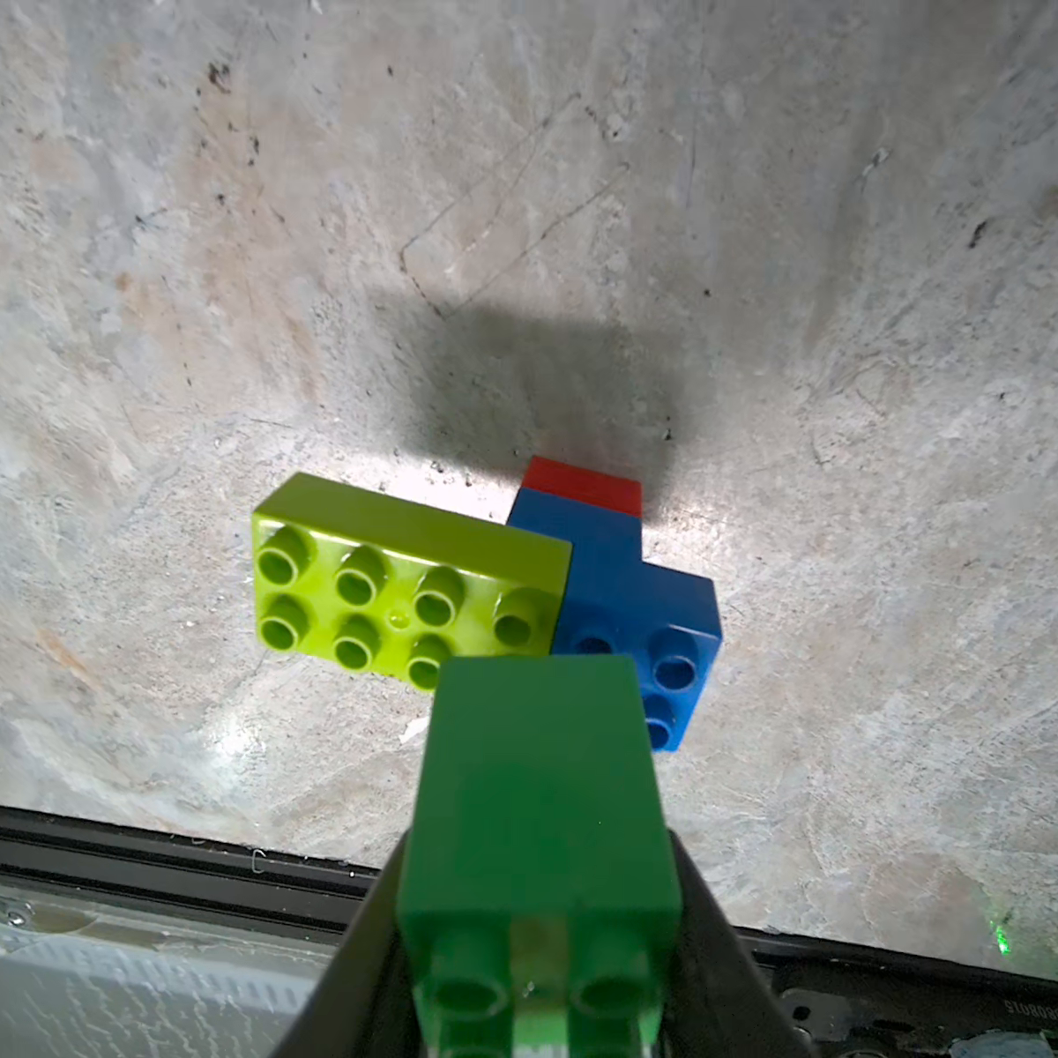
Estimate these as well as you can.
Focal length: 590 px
| true distance the blue brick at x=628, y=587 to the dark green lego brick at x=540, y=807 | 5 centimetres. |
| length (the lime brick at x=408, y=567) | 6 centimetres. |
| estimated width of the lime brick at x=408, y=567 | 3 centimetres. |
| farther one between the red brick at x=581, y=484 and the dark green lego brick at x=540, y=807 | The red brick. |
| the lime brick at x=408, y=567 range from camera | 11 centimetres. |
| depth reading for the blue brick at x=628, y=587 | 12 centimetres. |
